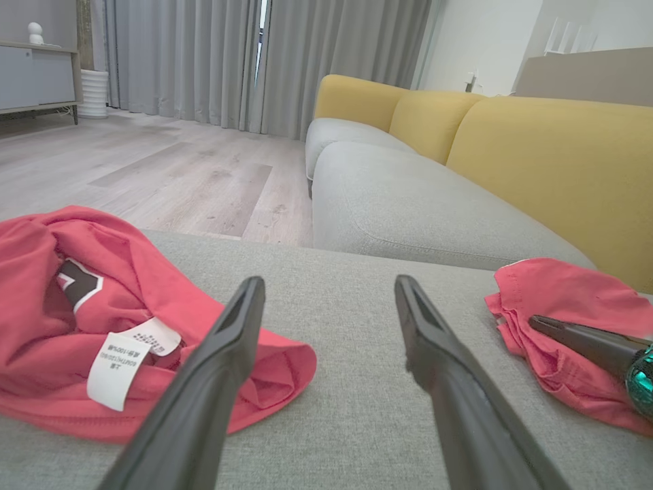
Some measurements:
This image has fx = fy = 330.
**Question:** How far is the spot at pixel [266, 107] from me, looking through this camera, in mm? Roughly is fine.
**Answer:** approximately 3409 millimeters

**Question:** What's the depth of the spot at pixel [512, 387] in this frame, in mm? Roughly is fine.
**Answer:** approximately 237 millimeters

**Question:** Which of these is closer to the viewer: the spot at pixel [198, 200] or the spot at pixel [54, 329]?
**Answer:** the spot at pixel [54, 329]

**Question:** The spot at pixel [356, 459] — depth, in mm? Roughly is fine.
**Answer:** approximately 173 millimeters

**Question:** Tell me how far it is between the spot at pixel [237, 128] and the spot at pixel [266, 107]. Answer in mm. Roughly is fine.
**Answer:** approximately 368 millimeters

